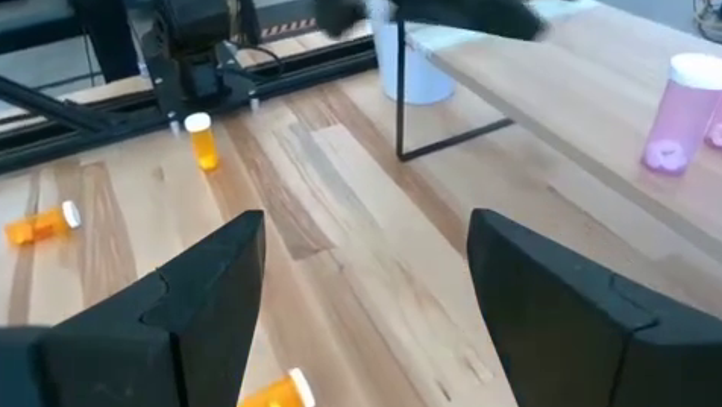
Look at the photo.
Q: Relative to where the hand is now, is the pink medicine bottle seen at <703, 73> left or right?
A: right
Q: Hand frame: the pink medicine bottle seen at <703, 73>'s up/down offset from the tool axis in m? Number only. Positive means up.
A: 0.004
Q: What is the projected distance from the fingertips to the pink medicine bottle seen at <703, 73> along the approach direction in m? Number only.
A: 0.148
